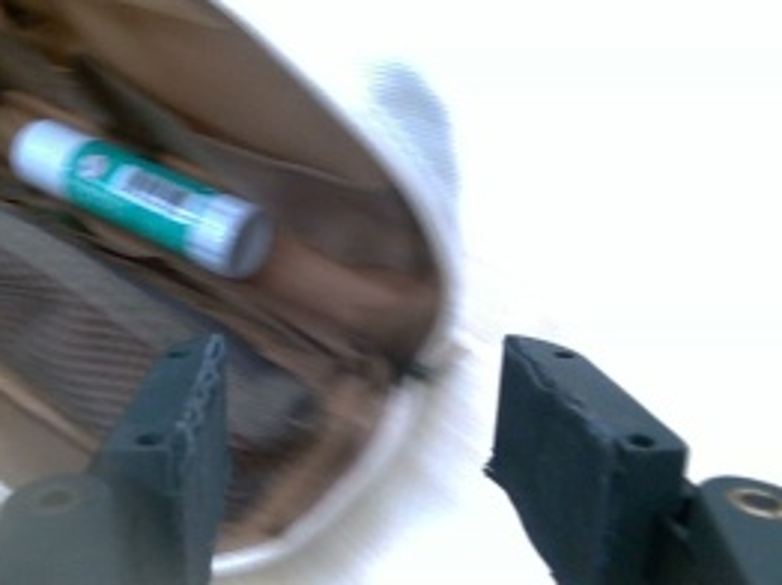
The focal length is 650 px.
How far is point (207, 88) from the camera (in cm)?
15.6
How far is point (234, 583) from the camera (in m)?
0.169
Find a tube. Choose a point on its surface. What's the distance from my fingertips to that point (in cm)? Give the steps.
Where the fingertips would meet: at (357, 395), depth ~ 11.2 cm
Tube: at (129, 195), depth ~ 20.8 cm
Forward = object depth - fingertip depth = 20.8 - 11.2 = 9.6 cm
Right of the fingertips ~ -6.5 cm
Down from the fingertips ~ -5.7 cm
Distance = sqrt(forward**2 + right**2 + down**2) = sqrt(9.6**2 + (-6.5)**2 + (-5.7)**2) = 12.9 cm
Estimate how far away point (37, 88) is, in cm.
24.4
